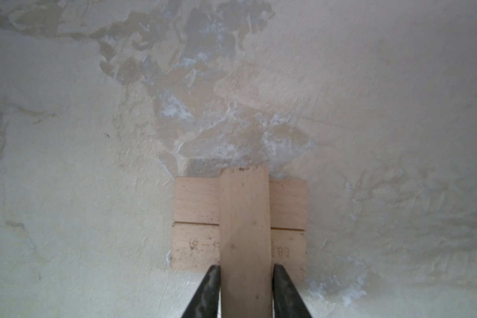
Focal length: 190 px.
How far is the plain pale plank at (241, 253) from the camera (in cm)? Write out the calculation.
Physical size ≈ 2.4 cm
Endpoints: (220, 254), (270, 252)
Apparent size = √((270 - 220)² + (254 - 252)²) = 50 px
Depth = focal length · physical size / apparent size = 190 · 2.4 / 50 = 9.1 cm
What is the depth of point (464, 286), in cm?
10.3
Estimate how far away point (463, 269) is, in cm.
10.4
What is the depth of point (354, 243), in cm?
11.2
